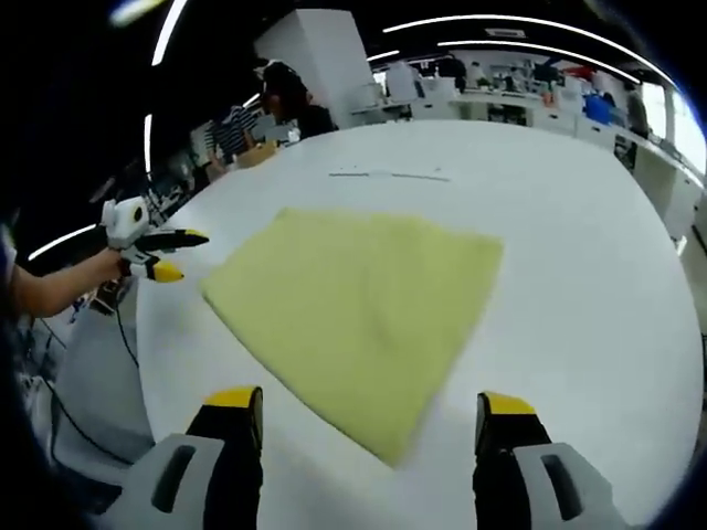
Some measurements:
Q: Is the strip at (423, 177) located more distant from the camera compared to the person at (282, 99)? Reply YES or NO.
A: NO
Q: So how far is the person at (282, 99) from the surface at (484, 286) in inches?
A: about 69.3 in
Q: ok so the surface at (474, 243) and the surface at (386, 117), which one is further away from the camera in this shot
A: the surface at (386, 117)
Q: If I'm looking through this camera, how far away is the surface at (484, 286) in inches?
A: about 7.1 in
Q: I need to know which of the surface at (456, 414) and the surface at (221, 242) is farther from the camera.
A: the surface at (221, 242)
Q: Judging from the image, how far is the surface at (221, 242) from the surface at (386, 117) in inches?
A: about 111.2 in
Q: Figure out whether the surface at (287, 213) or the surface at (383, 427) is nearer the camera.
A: the surface at (383, 427)
